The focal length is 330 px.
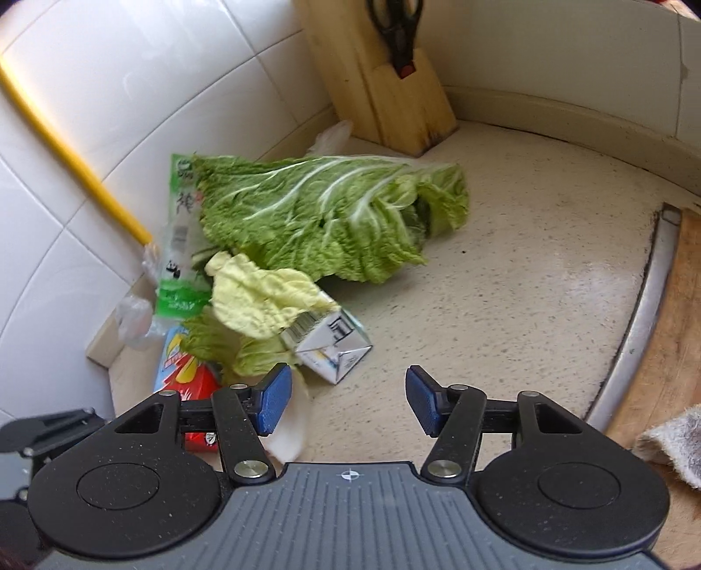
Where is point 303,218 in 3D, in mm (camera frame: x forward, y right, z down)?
(219, -34, -57)

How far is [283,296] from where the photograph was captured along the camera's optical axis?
169 mm

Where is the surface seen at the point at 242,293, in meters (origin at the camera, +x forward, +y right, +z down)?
(0.170, -0.060, -0.004)

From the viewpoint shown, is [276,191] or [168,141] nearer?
[276,191]

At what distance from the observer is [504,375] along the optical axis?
6.84 inches

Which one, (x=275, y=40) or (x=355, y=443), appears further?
(x=275, y=40)

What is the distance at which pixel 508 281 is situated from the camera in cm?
20.6

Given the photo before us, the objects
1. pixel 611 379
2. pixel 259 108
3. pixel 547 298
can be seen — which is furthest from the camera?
pixel 259 108

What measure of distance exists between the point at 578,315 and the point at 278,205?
0.701 feet

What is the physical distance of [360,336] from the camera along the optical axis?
0.678ft

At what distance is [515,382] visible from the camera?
0.169 m

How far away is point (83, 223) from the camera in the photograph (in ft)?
0.930

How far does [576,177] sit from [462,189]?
0.359 feet

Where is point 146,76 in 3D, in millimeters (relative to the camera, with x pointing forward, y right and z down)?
(253, -236, -256)

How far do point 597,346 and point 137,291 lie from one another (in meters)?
0.468

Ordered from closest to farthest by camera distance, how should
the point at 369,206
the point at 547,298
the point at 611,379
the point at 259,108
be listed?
the point at 611,379 < the point at 547,298 < the point at 369,206 < the point at 259,108

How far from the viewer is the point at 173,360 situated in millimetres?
243

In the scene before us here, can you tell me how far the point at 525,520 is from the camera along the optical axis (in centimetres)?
4.1

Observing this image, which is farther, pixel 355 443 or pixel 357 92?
pixel 357 92

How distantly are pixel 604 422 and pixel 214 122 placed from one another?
46.5 cm

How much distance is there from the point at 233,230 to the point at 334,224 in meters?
0.069

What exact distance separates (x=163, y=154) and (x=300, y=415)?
33.3 cm

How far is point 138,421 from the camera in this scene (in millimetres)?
69
